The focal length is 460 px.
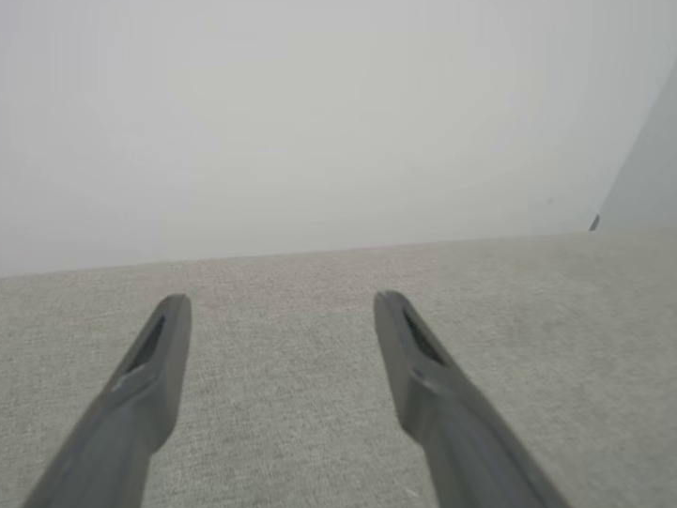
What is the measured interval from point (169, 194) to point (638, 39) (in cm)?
58.3

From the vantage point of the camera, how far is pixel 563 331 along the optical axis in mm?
283

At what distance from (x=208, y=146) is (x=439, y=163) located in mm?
271

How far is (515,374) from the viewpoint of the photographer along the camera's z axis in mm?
248

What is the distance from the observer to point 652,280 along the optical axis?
0.345 meters

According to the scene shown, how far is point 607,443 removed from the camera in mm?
220

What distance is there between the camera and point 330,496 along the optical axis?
7.39 inches

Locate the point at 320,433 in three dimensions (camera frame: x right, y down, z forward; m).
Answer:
(-0.010, 0.082, 0.210)

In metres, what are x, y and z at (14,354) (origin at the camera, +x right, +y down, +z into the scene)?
(-0.177, 0.056, 0.225)

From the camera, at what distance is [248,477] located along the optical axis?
0.618ft

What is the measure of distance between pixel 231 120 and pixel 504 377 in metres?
0.301

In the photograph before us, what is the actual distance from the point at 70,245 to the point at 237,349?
25.2cm

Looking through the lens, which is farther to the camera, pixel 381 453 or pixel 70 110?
pixel 70 110

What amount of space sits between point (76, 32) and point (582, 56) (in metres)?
0.536

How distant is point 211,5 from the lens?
33.9 cm

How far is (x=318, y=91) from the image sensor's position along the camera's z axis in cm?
42.0

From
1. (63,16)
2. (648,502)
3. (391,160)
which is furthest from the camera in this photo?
(391,160)

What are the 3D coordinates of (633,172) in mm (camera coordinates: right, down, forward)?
(433, -122, 714)

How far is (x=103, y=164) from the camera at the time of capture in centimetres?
36.8

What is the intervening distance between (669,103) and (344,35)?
52.7cm

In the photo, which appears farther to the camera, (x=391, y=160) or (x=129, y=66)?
(x=391, y=160)

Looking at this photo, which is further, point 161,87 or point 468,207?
point 468,207

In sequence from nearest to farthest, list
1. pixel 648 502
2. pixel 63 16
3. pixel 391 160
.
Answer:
pixel 648 502
pixel 63 16
pixel 391 160
